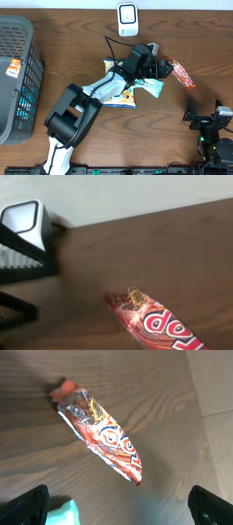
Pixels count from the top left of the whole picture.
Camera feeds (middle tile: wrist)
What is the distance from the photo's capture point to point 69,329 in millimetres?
367

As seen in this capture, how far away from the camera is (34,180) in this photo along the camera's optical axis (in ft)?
1.885

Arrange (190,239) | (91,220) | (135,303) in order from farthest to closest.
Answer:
(91,220) > (190,239) > (135,303)

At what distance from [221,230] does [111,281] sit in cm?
20.1

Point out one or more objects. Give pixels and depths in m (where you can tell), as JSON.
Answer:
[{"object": "scanner", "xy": [22, 227]}, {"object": "bar", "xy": [169, 337], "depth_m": 0.289}]

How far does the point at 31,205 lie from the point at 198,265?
0.317m

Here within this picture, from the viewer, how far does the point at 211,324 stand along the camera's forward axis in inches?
12.30

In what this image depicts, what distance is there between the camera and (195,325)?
0.318m

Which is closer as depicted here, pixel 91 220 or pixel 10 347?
pixel 10 347

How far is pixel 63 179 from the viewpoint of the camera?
0.568 m

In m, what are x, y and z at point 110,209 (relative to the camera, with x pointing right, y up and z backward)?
(-0.011, 0.107, -0.594)

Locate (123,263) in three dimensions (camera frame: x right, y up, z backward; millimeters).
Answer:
(12, -2, -458)

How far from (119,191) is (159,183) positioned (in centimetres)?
8.0

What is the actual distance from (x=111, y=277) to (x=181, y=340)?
0.176 m

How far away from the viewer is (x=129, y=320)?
1.089ft

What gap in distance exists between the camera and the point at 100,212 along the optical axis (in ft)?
1.968

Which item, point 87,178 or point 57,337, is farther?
point 87,178

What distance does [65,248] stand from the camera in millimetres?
552
